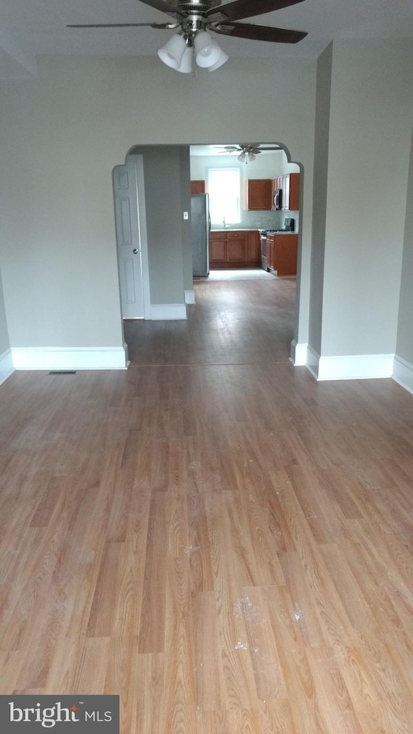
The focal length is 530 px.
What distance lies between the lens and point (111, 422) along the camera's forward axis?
12.3 ft

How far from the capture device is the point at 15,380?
185 inches

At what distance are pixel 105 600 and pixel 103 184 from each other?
3.57 m

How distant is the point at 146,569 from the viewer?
220 centimetres

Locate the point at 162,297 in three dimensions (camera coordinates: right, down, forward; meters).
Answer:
(-0.61, -0.96, 7.31)

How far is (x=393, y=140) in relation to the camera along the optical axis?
4109 mm

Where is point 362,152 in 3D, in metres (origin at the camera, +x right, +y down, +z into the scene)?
(1.22, -1.67, 4.12)

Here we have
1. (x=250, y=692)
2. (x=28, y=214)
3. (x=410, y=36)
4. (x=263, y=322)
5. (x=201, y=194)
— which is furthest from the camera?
(x=201, y=194)

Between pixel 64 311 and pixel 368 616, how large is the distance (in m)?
3.77

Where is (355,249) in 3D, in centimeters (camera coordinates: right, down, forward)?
(122, -96, 432)

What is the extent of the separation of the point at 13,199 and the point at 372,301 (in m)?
3.21

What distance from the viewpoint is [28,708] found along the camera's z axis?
160 centimetres

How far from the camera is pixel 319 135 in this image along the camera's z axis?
14.3 feet

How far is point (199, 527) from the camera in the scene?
98.0 inches

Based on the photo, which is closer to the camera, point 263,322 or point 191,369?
point 191,369

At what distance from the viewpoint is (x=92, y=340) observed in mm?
4938

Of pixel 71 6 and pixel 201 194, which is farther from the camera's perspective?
pixel 201 194

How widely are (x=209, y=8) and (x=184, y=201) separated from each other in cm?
552

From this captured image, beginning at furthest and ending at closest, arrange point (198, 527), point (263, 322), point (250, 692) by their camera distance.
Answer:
point (263, 322)
point (198, 527)
point (250, 692)

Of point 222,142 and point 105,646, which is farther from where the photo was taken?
point 222,142

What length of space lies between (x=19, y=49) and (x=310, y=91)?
2304 millimetres

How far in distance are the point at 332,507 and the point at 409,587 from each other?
0.62 meters

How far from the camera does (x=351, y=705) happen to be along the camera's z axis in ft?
5.20
